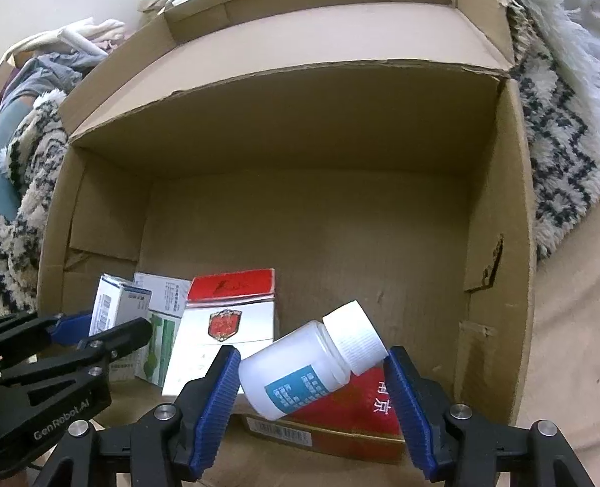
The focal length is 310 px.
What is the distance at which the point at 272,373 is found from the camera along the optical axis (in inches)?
4.17

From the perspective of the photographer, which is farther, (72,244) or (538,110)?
(72,244)

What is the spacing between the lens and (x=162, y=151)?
0.643 feet

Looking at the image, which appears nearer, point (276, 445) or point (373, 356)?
point (373, 356)

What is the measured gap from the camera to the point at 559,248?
0.482 feet

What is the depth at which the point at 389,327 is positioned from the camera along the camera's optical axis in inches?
6.57

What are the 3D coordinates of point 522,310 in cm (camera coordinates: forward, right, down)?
(7.4, 6.7, 1.9)

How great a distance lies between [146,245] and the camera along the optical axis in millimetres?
247

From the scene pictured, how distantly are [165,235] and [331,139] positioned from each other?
0.520 feet

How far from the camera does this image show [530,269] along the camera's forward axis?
72 millimetres

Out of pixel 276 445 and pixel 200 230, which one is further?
pixel 200 230

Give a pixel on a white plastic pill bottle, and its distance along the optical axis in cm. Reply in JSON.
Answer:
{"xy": [312, 366], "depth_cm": 10.5}

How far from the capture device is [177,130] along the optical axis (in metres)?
0.168

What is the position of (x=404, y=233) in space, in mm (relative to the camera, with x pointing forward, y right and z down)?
(175, 61, -7)

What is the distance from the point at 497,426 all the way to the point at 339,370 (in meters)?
0.060

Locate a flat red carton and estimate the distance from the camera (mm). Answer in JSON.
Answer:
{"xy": [357, 411], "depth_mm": 129}

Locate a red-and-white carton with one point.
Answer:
(225,328)

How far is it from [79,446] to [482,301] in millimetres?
158

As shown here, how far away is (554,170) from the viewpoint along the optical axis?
137 millimetres

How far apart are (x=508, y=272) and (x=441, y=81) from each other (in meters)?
0.075
